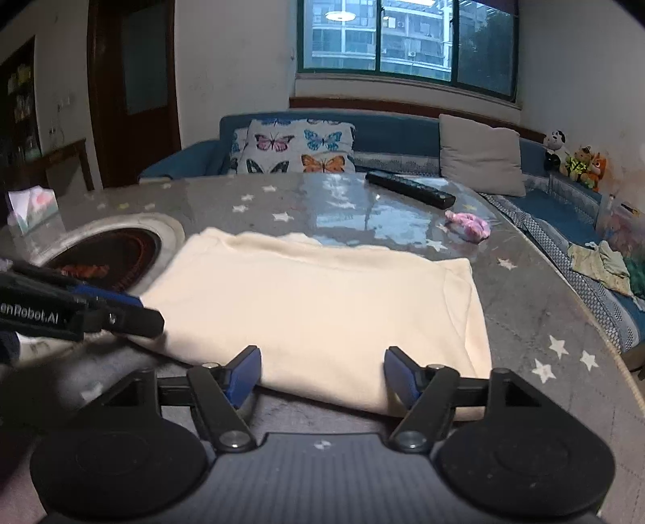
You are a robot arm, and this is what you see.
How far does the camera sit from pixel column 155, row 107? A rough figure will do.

6 ft

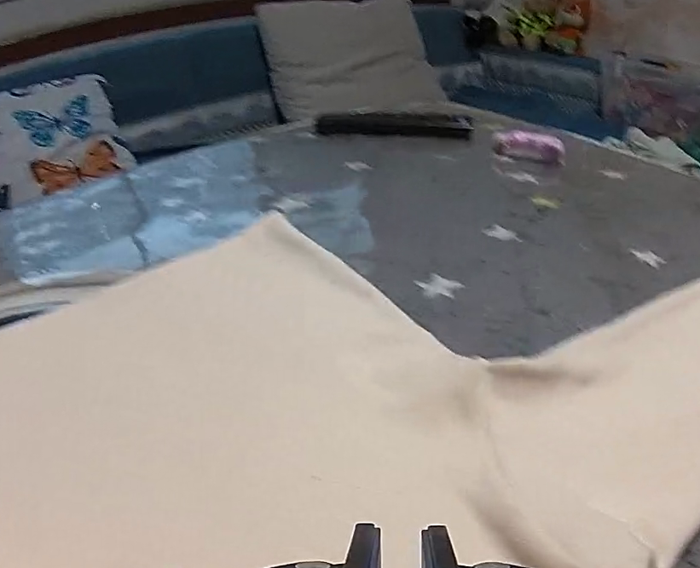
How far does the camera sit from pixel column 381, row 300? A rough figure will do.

1 ft

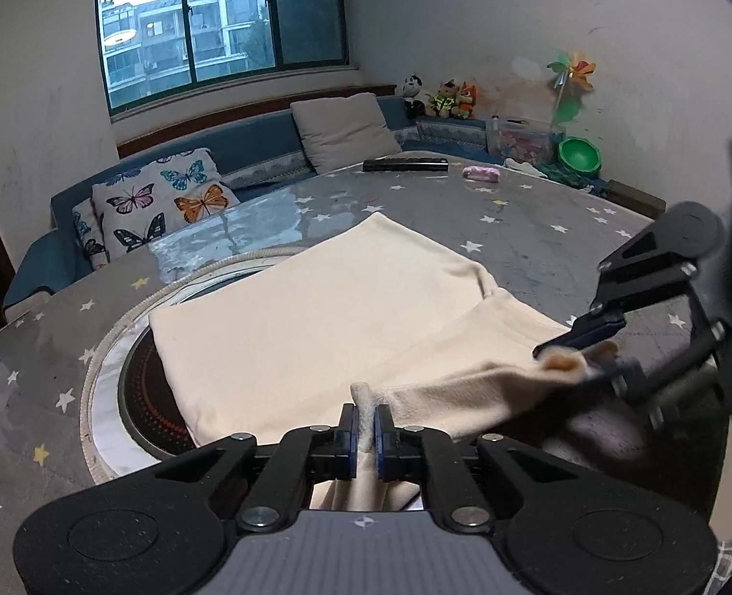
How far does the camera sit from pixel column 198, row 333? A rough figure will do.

1 ft

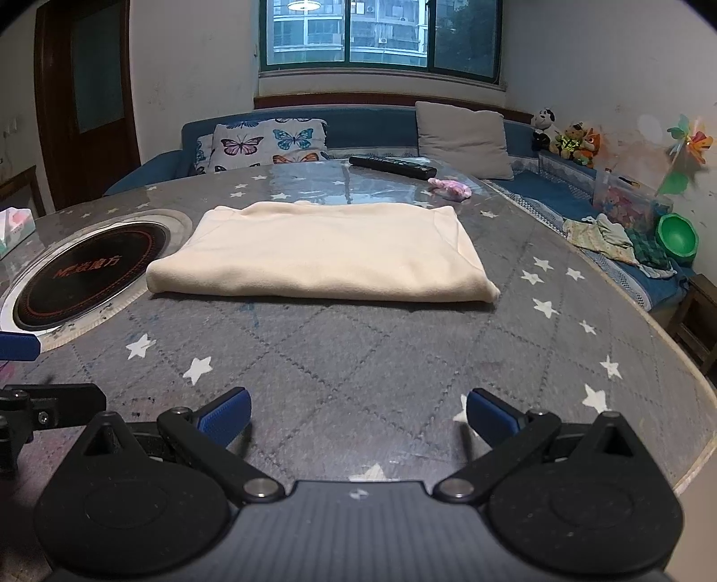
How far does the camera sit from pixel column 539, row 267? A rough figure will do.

1 ft

